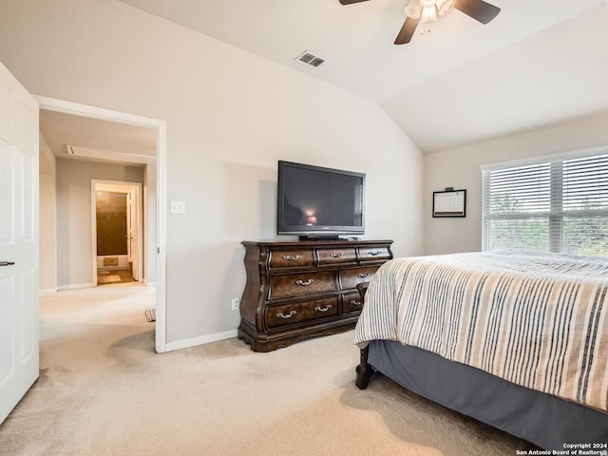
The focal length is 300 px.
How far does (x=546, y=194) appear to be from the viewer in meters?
3.69

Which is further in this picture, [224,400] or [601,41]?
[601,41]

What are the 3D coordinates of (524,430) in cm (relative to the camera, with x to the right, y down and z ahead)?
(100, 92, 137)

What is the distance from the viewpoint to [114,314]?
3.75 meters

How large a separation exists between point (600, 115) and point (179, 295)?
4.71 m

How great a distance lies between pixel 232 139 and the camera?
119 inches

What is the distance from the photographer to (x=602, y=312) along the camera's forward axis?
1162 mm

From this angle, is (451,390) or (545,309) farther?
(451,390)

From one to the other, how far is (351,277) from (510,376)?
194cm

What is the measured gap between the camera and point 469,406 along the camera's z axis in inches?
61.1

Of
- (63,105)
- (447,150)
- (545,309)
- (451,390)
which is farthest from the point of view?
(447,150)

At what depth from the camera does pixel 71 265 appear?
5465 millimetres

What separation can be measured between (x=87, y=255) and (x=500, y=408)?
648 cm

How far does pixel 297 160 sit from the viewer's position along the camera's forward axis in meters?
3.48

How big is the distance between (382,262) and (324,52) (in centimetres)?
232

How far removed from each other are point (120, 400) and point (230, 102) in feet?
8.57

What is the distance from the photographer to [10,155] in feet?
5.87

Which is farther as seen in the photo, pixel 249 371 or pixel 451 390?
pixel 249 371

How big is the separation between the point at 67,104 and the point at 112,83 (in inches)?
14.6

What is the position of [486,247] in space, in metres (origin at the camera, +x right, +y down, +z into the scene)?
(2.53, 0.27, 4.20)

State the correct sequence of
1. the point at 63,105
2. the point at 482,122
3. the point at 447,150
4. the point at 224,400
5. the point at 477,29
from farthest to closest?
1. the point at 447,150
2. the point at 482,122
3. the point at 477,29
4. the point at 63,105
5. the point at 224,400

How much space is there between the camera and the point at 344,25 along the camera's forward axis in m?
2.67

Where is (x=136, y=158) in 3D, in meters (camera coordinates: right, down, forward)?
(-2.94, -1.23, 5.33)
